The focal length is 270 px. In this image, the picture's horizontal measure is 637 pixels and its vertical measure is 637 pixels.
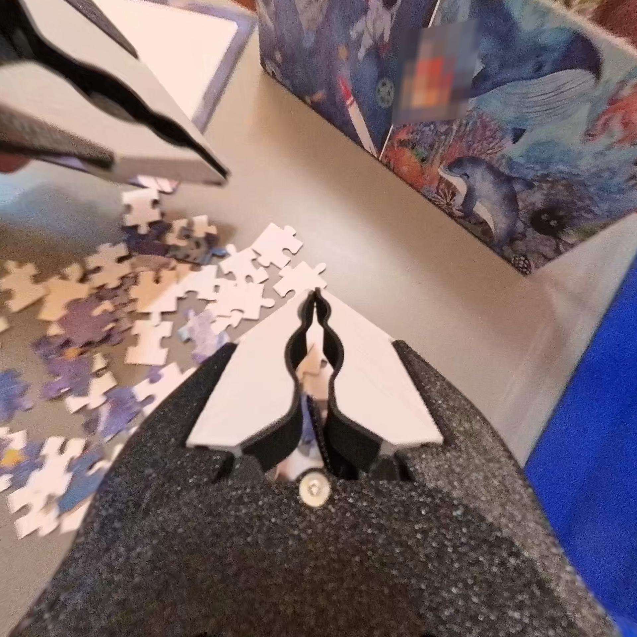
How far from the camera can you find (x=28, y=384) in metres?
0.186

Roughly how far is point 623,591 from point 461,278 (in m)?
0.169

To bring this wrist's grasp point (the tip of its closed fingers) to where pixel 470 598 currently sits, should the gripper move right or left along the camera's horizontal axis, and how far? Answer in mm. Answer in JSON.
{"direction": "right", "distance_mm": 23}

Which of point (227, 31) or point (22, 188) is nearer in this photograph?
point (22, 188)

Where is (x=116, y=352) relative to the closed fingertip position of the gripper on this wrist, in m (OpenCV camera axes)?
(-0.143, 0.039, 0.039)

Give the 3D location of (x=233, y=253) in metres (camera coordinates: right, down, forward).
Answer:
(-0.067, -0.051, 0.210)

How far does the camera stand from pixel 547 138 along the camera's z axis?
147 mm

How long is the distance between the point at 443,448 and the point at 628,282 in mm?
244

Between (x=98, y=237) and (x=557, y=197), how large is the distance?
32.3 centimetres

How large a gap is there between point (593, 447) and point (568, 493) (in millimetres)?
28

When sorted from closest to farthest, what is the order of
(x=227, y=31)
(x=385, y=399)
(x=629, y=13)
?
(x=385, y=399) → (x=629, y=13) → (x=227, y=31)

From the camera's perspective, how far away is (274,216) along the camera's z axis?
218 mm

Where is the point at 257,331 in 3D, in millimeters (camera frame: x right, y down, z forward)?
(-23, 5, 101)

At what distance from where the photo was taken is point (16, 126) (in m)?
0.108

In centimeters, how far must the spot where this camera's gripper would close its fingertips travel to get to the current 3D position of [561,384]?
18.4

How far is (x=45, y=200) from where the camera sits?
22.0 cm

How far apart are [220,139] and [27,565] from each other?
1.073ft

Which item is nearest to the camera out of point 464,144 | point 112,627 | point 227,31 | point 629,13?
point 112,627

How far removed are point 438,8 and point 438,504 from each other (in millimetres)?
226

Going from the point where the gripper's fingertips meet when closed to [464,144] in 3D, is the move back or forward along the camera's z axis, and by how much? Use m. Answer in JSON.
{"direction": "forward", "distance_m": 0.025}

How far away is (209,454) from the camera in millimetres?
62

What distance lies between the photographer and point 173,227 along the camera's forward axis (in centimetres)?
21.5

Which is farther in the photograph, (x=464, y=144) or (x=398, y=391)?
(x=464, y=144)

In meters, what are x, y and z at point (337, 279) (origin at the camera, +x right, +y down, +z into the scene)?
(0.015, -0.030, 0.205)

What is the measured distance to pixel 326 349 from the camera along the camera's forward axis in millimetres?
111

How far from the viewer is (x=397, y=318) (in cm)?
19.8
